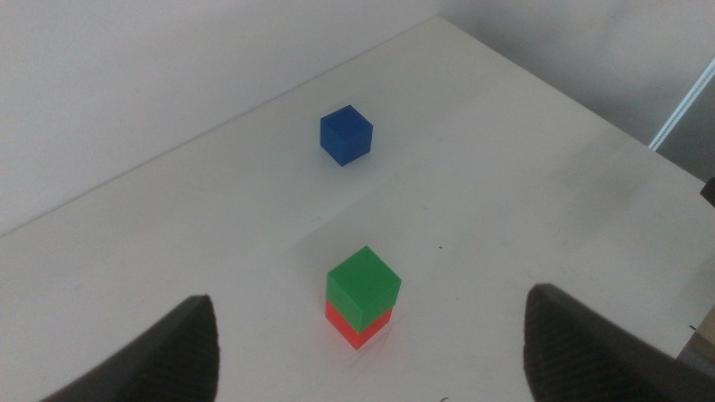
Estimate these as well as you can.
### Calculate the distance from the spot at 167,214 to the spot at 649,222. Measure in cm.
~62.2 cm

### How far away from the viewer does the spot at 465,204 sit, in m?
Estimated at 0.671 m.

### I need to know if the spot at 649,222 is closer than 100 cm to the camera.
yes

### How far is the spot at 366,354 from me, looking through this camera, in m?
The spot at 366,354 sits about 0.540 m away.

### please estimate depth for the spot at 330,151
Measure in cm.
71.6 cm, roughly.

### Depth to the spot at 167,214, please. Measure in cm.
64.7 cm from the camera.

